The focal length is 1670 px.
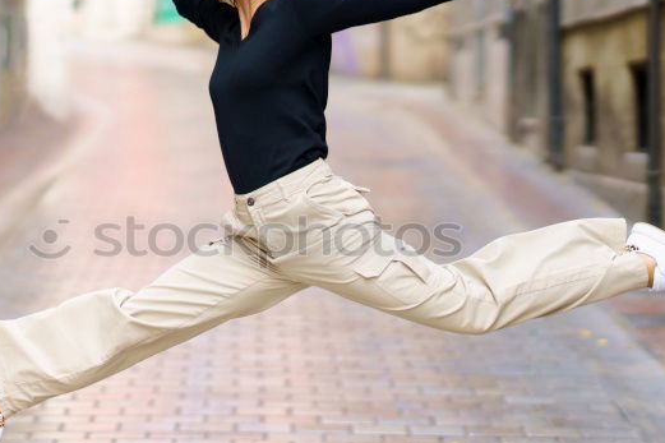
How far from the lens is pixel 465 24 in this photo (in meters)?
28.4

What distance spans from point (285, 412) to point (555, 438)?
144 cm

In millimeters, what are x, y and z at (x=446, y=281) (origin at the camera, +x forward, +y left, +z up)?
(5195, -351, -186)

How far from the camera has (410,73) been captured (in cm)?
3543

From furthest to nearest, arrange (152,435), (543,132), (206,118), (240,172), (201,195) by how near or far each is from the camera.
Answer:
(206,118)
(543,132)
(201,195)
(152,435)
(240,172)

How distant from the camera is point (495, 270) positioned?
531 centimetres

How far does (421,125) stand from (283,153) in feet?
65.1

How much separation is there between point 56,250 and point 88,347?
353 inches

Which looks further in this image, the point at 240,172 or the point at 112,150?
the point at 112,150

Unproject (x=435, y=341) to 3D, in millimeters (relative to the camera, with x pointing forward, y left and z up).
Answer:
(10665, -657, -764)

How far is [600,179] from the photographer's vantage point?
1798cm

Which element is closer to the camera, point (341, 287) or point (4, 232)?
point (341, 287)

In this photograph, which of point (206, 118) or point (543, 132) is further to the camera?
point (206, 118)

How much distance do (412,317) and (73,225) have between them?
1054 centimetres

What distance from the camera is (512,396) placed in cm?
911

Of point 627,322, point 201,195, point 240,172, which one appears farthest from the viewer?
point 201,195

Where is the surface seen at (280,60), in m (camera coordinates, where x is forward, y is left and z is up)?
(5.07, 0.16, 0.49)

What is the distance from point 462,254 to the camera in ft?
44.8

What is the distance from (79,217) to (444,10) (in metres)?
19.2

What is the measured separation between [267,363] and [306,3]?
5236 mm

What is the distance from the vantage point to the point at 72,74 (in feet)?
109

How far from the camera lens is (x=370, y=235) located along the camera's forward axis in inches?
203

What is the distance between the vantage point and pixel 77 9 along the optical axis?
4406cm
